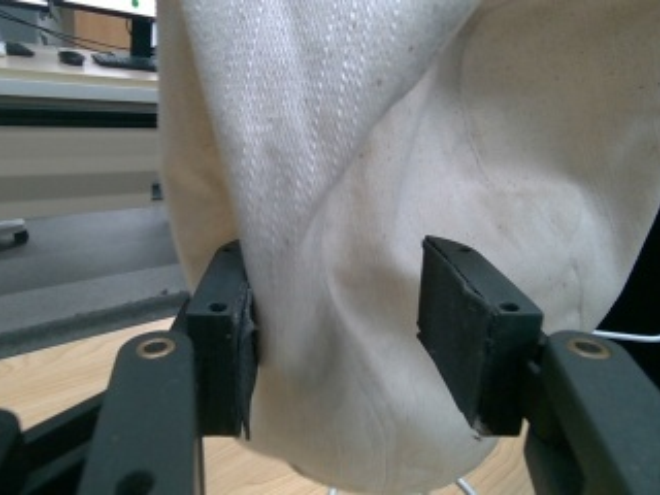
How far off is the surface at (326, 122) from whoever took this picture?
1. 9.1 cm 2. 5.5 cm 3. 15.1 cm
1
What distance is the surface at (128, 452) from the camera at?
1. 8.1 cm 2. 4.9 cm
2
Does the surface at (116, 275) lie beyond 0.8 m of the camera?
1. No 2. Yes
2
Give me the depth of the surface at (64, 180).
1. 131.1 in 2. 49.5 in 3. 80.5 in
2
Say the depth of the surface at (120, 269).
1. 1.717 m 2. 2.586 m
1
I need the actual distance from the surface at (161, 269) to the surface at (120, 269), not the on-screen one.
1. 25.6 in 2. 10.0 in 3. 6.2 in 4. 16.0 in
3
